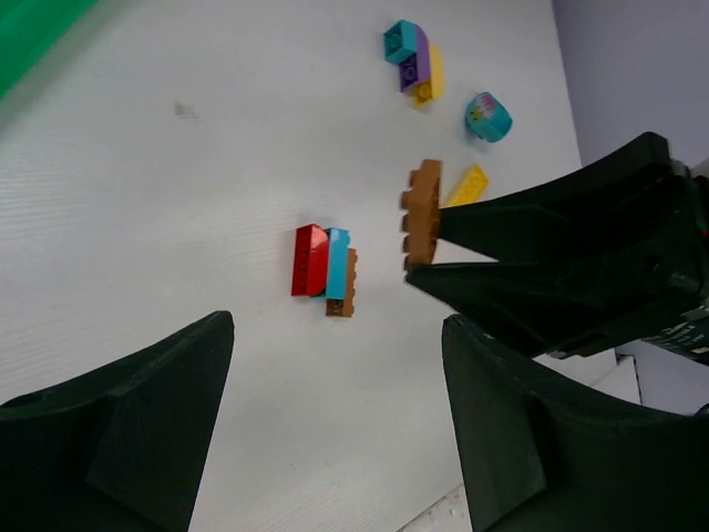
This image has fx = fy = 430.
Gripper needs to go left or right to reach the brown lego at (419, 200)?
right
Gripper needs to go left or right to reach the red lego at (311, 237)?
left
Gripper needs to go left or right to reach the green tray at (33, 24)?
left
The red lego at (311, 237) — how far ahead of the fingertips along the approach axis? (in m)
around 0.180 meters
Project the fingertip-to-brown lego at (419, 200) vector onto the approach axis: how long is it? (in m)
around 0.067 meters
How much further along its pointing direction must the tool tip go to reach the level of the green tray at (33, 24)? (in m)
around 0.200 meters
